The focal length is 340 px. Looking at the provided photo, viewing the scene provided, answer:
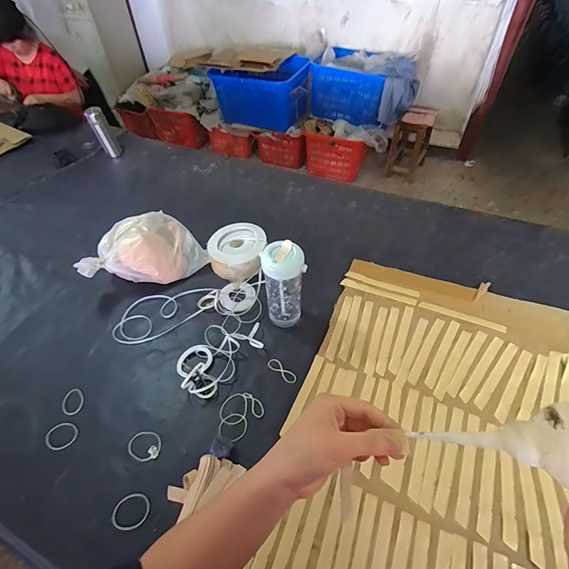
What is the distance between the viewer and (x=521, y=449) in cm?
22.9

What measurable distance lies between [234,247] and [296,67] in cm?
187.1

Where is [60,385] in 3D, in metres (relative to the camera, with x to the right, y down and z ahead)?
(-0.469, 0.211, 0.701)

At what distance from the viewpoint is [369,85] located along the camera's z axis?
2103mm

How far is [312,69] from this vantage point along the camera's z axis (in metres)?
2.197

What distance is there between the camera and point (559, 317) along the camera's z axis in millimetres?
766

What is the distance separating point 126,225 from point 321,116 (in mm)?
1862

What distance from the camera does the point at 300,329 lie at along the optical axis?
31.21 inches

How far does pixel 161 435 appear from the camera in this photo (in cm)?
63.3

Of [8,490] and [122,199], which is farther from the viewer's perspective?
[122,199]

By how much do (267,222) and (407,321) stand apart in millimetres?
519

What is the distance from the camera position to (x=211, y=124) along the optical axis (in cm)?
256.9

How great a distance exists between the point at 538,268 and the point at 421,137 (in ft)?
5.275

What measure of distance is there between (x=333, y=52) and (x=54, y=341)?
2.425 meters

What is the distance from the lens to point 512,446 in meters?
0.234

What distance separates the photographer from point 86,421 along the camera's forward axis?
661 mm

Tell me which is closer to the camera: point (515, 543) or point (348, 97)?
point (515, 543)

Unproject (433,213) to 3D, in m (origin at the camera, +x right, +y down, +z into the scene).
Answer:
(0.478, -0.229, 1.078)

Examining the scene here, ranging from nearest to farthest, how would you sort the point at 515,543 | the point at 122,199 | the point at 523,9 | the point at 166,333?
the point at 515,543 → the point at 166,333 → the point at 122,199 → the point at 523,9

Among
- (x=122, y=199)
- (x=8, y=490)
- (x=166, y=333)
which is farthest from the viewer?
(x=122, y=199)

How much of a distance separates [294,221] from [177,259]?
379mm

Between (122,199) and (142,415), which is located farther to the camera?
(122,199)

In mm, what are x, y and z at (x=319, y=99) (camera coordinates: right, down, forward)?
(235, -1249, 2271)
